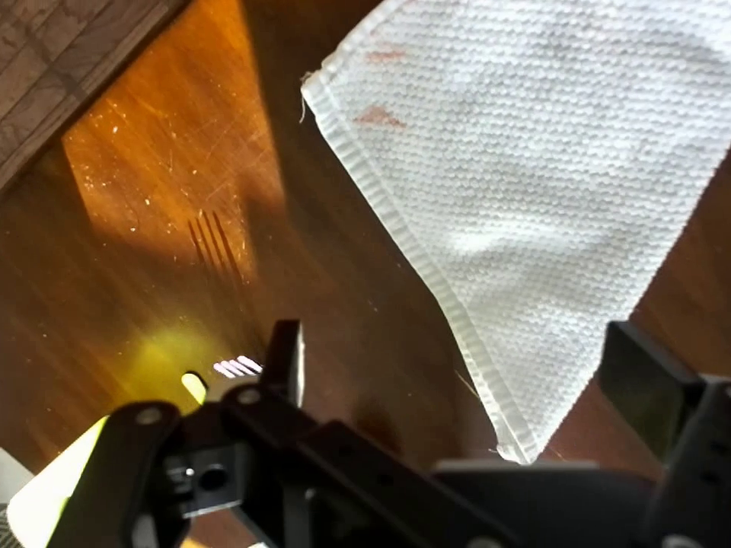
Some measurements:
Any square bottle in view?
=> No
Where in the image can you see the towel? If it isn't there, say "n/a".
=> x=543, y=152
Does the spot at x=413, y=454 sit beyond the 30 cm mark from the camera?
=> Yes
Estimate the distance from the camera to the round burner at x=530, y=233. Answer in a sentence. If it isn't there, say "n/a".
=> n/a
